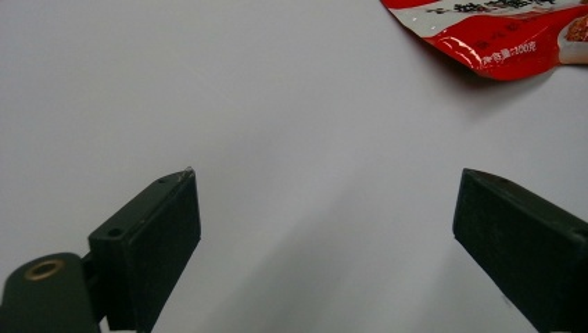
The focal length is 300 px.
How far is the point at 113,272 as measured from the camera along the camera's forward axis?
62 millimetres

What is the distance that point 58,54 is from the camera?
245mm

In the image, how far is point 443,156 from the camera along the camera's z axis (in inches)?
6.85

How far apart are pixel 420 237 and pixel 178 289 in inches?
4.69

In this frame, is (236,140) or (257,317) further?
(236,140)

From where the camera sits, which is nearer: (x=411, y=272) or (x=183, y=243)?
(x=183, y=243)

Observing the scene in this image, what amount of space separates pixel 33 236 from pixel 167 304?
87 mm

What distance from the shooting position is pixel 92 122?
201mm

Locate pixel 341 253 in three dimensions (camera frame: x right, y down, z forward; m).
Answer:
(0.023, 0.042, 0.146)

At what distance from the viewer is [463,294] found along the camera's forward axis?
0.133 meters

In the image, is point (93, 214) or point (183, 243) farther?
point (93, 214)

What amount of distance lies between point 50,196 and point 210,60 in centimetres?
13.9

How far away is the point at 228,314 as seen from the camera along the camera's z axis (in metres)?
0.133

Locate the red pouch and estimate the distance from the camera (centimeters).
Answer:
(487,36), 19.4 centimeters

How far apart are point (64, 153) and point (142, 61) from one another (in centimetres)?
9.2

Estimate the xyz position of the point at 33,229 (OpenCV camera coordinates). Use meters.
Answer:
(-0.140, 0.034, 0.160)

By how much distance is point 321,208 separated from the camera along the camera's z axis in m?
0.159

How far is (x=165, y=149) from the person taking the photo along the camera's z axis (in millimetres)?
186
